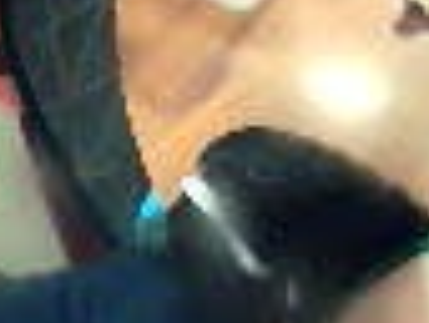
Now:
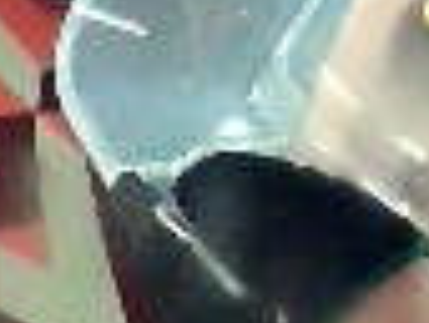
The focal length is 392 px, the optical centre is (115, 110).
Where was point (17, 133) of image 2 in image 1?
out of view
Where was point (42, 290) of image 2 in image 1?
out of view
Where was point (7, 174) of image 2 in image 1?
out of view
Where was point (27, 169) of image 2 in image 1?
out of view
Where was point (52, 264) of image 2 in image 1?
out of view
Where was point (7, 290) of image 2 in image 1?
out of view
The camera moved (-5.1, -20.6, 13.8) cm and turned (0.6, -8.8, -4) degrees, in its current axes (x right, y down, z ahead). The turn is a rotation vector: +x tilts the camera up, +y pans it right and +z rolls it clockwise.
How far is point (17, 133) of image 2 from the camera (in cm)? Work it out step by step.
Same point in image 1: out of view, so can't triangulate
Depth by eye ≈ 168.1 cm
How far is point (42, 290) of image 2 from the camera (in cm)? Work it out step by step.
Same point in image 1: out of view, so can't triangulate
Depth by eye ≈ 128.0 cm
